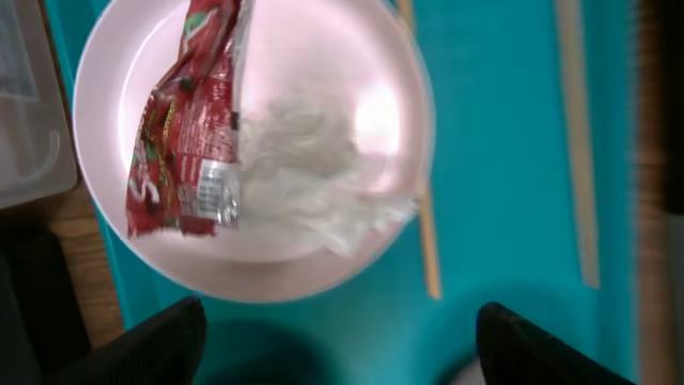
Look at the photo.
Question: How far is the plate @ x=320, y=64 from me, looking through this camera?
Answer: 20.1 centimetres

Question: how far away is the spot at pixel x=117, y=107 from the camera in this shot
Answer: 18.9 centimetres

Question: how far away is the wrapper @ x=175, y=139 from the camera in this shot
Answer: 18.1 centimetres

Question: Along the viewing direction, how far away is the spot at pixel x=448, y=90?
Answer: 21.2 centimetres

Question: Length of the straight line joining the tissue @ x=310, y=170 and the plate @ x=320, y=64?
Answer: 6.2 centimetres

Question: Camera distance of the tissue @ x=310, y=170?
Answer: 21.1 centimetres

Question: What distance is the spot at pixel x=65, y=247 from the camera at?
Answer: 21.7 centimetres

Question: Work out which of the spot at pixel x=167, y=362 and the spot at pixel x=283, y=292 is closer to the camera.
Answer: the spot at pixel x=167, y=362

